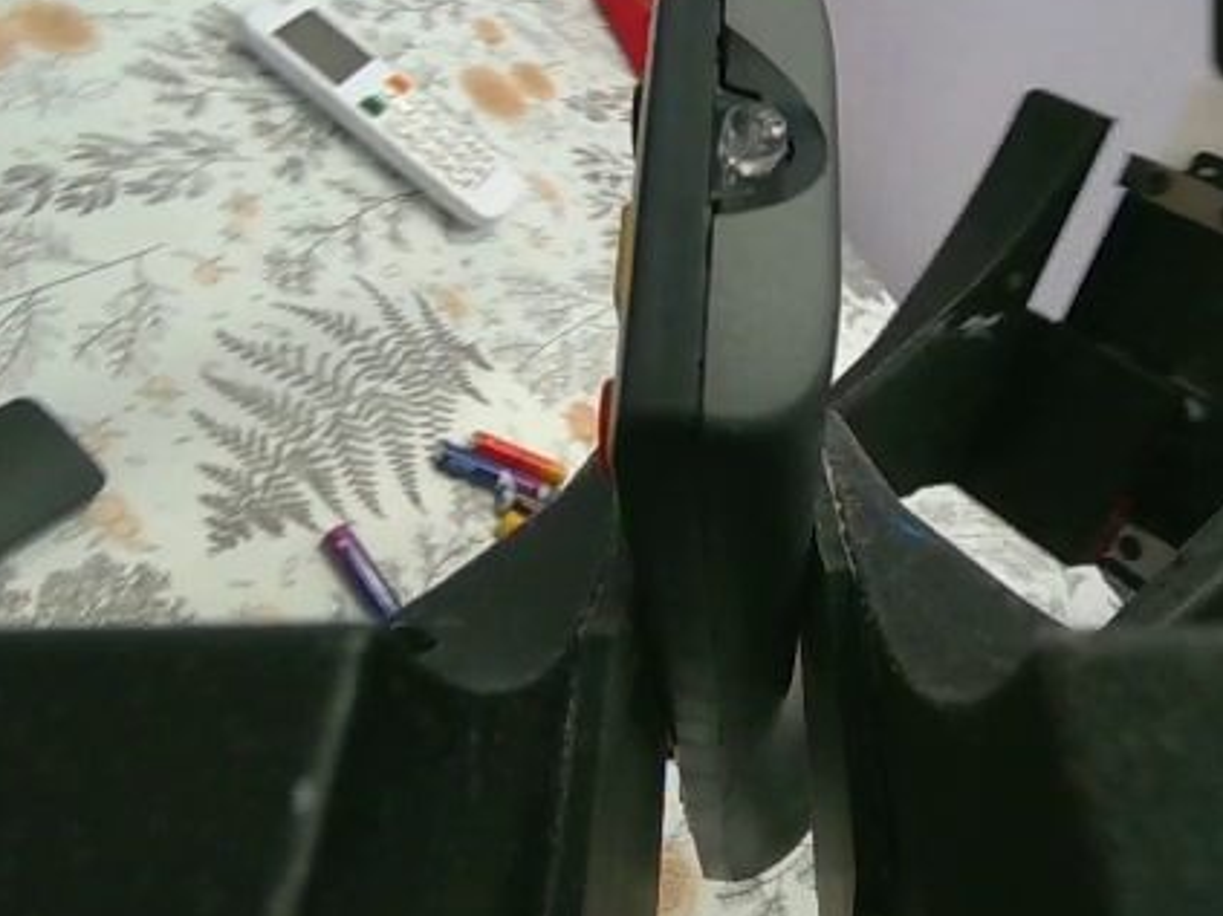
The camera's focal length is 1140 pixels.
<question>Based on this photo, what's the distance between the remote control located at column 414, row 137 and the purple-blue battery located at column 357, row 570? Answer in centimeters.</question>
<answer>About 21.5 cm</answer>
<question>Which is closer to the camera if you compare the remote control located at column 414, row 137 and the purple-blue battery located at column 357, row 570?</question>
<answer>The purple-blue battery</answer>
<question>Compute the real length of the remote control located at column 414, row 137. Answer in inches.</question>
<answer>About 5.4 in</answer>
